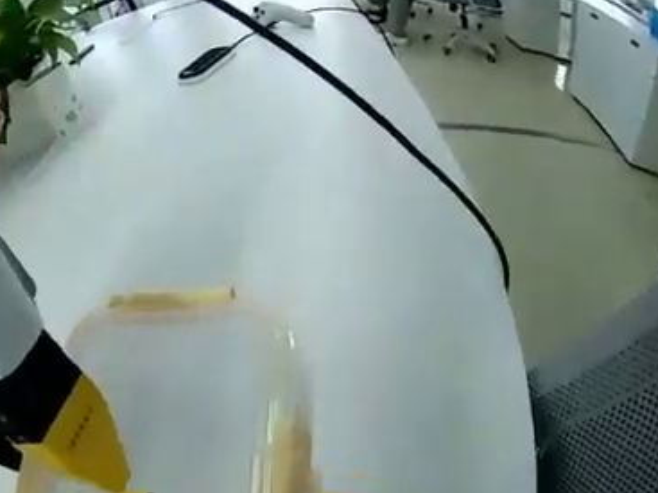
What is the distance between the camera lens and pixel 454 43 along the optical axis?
2741 millimetres

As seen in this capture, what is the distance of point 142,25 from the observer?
93.2 centimetres

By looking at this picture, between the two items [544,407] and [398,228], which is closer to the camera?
[544,407]

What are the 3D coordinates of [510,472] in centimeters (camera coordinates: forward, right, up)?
(16.6, 10.9, -11.3)

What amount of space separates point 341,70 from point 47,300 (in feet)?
1.447

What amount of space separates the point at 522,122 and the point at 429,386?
2222mm

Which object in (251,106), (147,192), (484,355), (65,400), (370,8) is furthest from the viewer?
(370,8)

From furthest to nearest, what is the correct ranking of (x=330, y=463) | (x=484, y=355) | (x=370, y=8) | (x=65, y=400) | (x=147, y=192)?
(x=370, y=8) > (x=147, y=192) > (x=484, y=355) > (x=330, y=463) > (x=65, y=400)

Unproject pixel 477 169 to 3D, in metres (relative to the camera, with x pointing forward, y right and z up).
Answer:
(1.644, 0.696, 0.372)

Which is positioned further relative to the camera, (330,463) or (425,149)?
(425,149)

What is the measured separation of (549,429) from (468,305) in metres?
0.096

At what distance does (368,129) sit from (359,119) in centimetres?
2.2

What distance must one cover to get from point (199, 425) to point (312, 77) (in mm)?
428

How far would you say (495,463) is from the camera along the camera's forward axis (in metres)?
0.170

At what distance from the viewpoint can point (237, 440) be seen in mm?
182

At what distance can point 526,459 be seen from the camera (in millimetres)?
170

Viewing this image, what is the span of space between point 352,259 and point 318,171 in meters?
0.102

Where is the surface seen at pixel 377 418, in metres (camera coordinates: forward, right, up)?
(0.190, 0.030, -0.090)

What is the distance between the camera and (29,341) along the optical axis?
0.058 metres

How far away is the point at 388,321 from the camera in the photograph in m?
0.230

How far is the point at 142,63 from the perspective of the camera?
628 mm

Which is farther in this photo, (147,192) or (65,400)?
(147,192)

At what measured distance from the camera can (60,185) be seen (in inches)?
14.60
